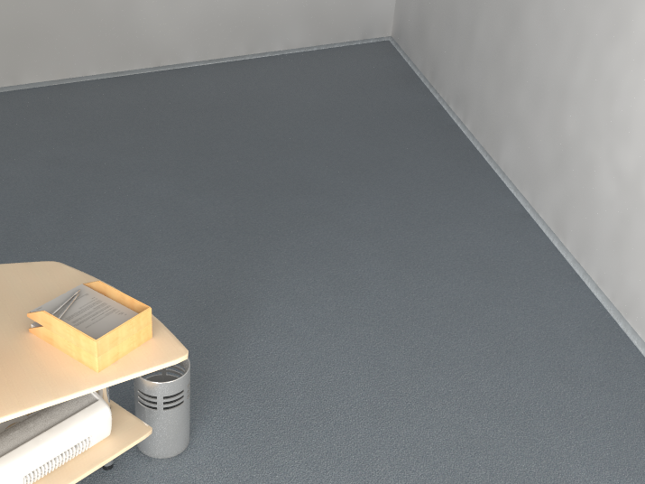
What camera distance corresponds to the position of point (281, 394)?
3394mm

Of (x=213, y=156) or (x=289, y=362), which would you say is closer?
(x=289, y=362)

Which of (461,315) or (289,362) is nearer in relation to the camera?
(289,362)

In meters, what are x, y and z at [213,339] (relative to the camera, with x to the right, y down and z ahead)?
(-0.51, 0.45, 3.68)

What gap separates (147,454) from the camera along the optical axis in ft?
9.87

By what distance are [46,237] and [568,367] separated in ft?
9.11

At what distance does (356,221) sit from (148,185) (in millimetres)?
1339

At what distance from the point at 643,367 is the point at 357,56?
4798 millimetres

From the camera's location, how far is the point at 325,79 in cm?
713

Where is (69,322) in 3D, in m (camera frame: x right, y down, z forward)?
(-0.76, 0.24, 2.36)

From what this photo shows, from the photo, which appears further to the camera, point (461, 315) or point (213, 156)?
point (213, 156)

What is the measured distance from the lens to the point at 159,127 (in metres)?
5.84

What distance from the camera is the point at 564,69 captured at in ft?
15.5

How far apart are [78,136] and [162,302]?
2195 mm

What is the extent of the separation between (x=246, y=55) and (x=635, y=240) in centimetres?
448

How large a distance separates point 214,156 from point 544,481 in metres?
3.21

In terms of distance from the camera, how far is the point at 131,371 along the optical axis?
2.31 meters

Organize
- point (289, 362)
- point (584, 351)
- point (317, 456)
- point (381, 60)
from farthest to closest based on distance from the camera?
point (381, 60)
point (584, 351)
point (289, 362)
point (317, 456)

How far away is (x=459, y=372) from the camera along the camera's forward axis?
3641mm

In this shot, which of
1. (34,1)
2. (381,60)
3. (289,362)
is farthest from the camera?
(381,60)

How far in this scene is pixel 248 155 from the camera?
218 inches

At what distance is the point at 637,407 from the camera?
355cm

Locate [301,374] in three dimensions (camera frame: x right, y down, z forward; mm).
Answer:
(-92, 581, 3521)
